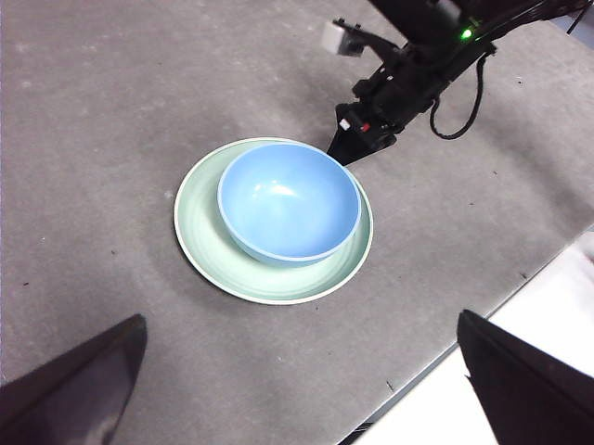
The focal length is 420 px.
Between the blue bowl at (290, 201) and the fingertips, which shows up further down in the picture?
the fingertips

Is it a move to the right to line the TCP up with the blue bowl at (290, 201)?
no

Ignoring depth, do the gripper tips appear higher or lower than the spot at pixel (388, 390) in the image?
higher

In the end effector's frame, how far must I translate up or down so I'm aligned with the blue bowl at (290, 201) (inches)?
2.7 in down

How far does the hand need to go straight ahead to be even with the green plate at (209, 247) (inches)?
10.6 in

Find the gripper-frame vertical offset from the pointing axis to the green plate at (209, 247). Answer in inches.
3.7 in down

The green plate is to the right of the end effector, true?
no

